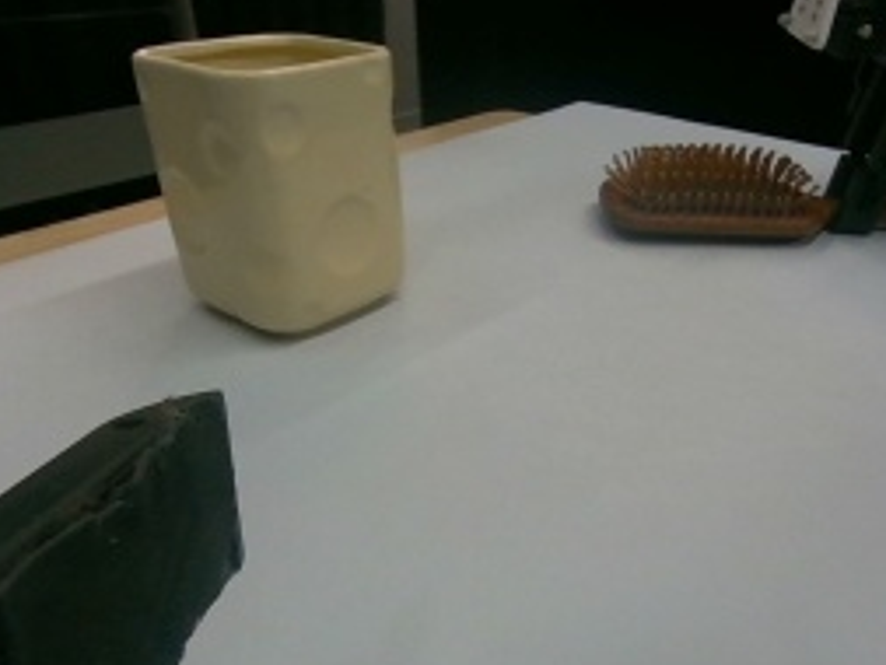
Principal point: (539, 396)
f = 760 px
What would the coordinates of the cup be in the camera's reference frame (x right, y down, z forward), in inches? (-3.9, -4.2, 10.8)
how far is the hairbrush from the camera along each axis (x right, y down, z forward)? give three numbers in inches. (3.3, -4.8, 17.6)
